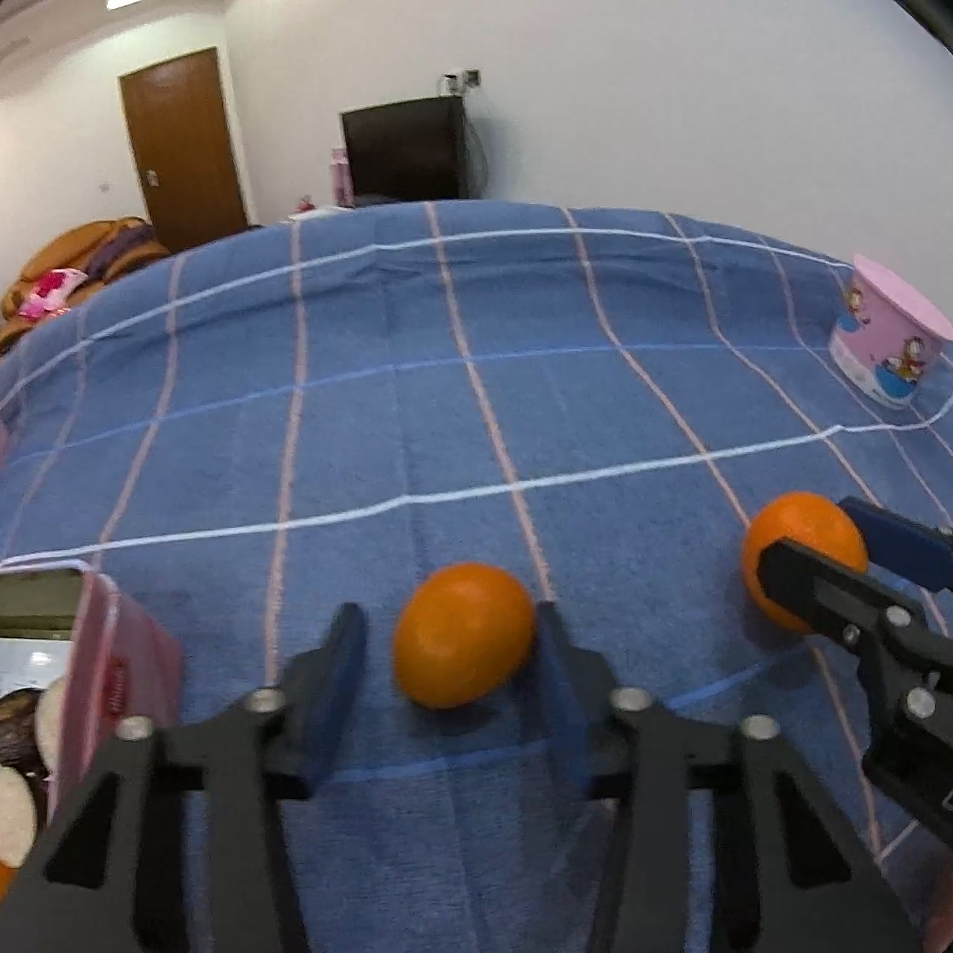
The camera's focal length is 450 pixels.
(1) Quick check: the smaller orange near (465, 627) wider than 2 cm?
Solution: Yes
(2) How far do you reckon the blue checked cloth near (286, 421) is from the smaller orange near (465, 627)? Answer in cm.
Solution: Roughly 14.4 cm
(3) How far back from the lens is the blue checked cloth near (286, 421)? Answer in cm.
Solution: Roughly 20.0 cm
